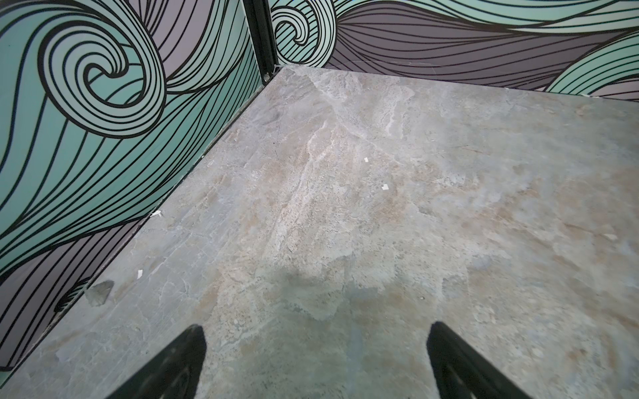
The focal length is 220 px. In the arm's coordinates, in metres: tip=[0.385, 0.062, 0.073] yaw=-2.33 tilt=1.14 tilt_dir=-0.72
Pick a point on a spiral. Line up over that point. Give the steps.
Spiral: at (81, 53)
Going straight down, the gripper lands at: (323, 353)
Error right in the image ≈ -0.200 m
Error up in the image ≈ 0.196 m
Image right, in the arm's axes = (cos(yaw), sin(yaw)) = (cos(-2.33), sin(-2.33)) = (-0.688, -0.725)
Image up, in the arm's axes = (-sin(yaw), cos(yaw)) = (0.725, -0.688)
Move = error right · image right + error up · image up = -0.200 · (-0.688, -0.725) + 0.196 · (0.725, -0.688) = (0.280, 0.010) m
Goal = tip + move = (0.385, 0.062) + (0.280, 0.010) = (0.665, 0.072) m
Distance to move = √(0.280² + 0.010²) = 0.280 m
Lined up before the move (within 0.02 m)? 0.280 ≥ 0.02, so no
